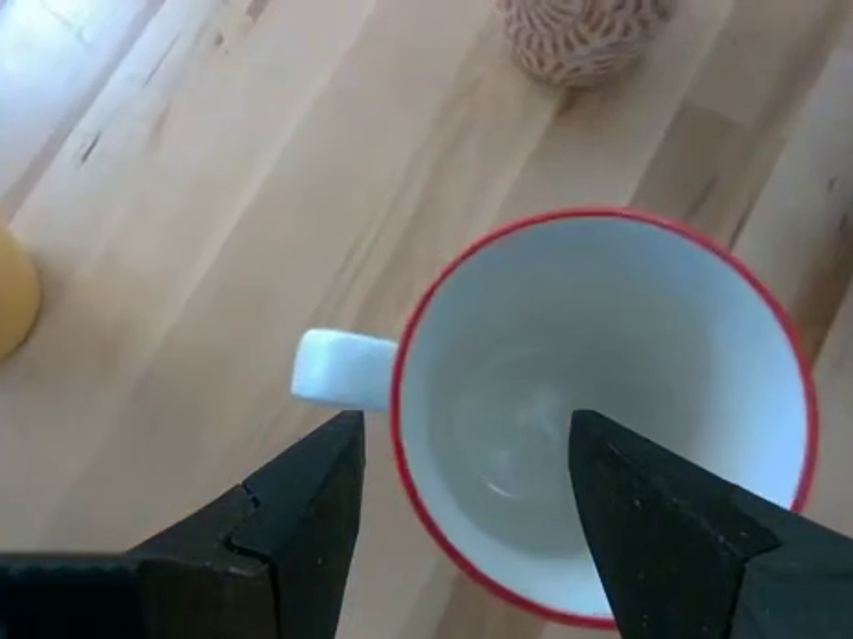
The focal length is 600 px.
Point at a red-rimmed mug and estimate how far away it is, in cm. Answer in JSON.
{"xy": [590, 312], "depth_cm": 14.8}
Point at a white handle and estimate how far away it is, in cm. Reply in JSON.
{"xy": [341, 374], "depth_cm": 13.5}
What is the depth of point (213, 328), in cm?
23.5
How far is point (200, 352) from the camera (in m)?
0.23
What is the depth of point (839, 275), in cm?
22.5
